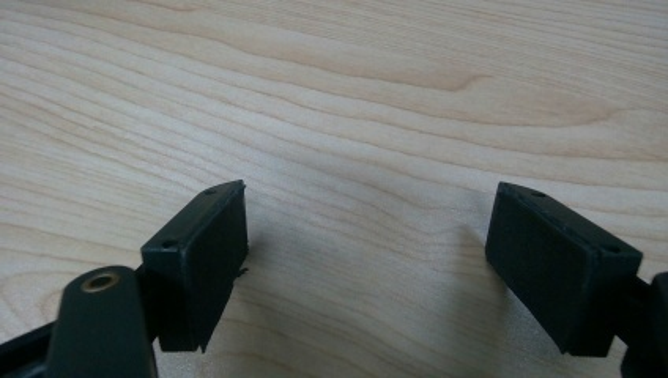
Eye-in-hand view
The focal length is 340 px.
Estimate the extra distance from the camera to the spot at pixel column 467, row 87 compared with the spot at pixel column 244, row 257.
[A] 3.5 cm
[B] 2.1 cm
A
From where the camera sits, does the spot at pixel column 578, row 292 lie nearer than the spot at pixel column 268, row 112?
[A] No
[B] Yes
B
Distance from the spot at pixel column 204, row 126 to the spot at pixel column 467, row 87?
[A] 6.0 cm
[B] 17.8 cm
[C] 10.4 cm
C
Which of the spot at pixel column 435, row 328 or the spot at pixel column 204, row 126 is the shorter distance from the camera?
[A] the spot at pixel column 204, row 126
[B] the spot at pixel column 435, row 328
B
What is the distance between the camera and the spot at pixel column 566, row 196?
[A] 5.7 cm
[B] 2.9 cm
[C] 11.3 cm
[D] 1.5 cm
C
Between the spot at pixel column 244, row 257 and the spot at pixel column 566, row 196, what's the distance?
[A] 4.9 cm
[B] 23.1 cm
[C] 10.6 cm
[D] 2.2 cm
C
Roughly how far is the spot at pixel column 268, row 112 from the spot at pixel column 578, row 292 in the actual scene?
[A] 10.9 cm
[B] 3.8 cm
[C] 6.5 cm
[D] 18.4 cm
A
